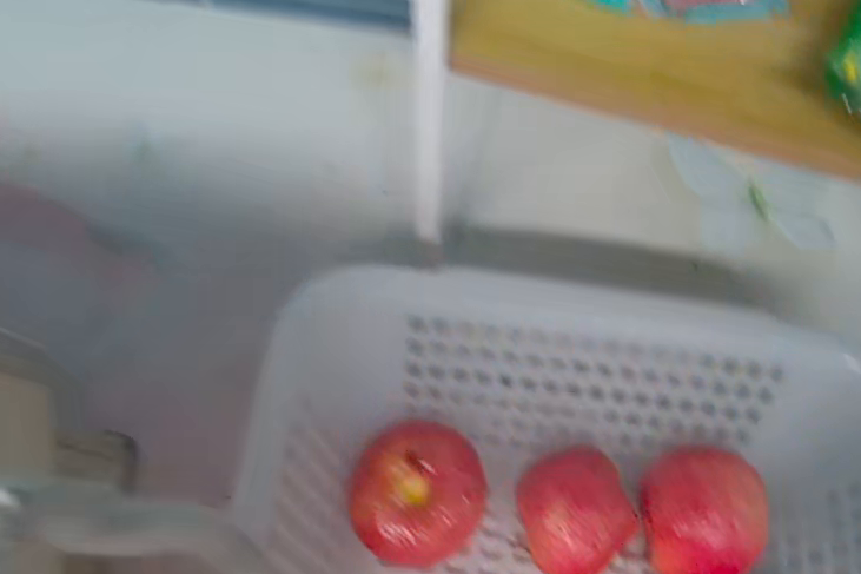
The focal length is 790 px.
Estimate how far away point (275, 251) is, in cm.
45.2
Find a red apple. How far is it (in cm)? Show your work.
Pixel: (418, 479)
Edge pixels: (352, 480), (484, 508)
Apparent size = √((484 − 352)² + (508 − 480)²) = 135 px
Actual size ≈ 5.8 cm
Distance from the camera = focal length × actual size ÷ apparent size = 790 × 5.8 ÷ 135 = 33.9 cm
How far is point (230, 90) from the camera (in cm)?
50.0
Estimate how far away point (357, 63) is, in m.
0.519
